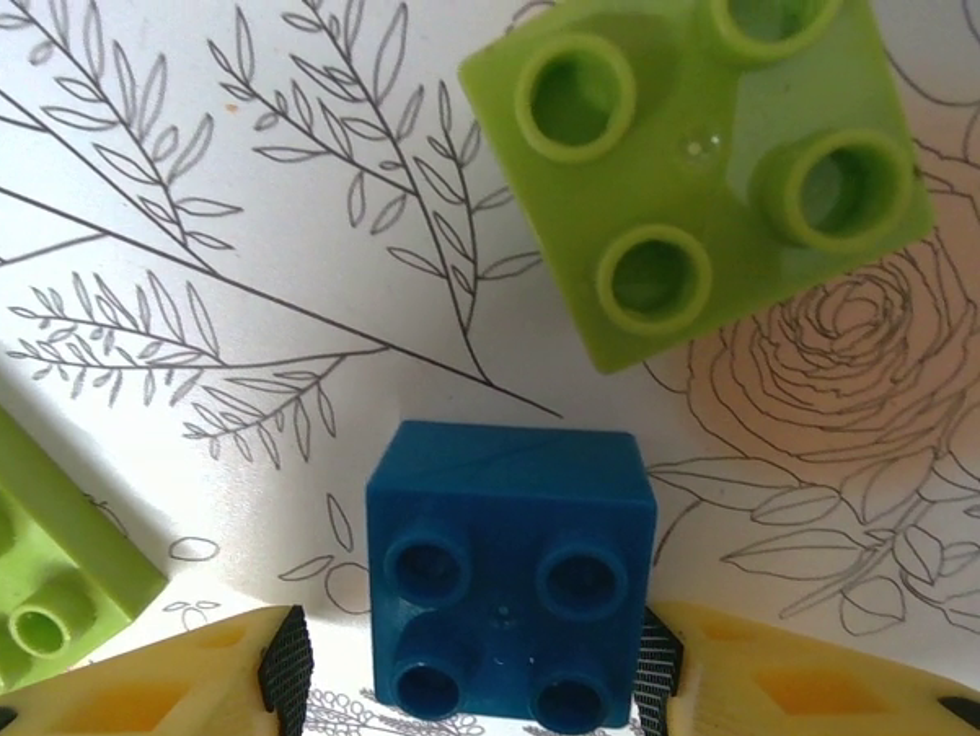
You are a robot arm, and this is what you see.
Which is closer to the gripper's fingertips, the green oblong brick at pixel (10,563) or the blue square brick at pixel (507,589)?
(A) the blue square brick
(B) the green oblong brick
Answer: (A) the blue square brick
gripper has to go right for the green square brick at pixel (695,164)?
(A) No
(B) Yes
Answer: (B) Yes
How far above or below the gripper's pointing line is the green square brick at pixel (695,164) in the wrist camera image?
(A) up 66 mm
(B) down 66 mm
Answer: (A) up 66 mm
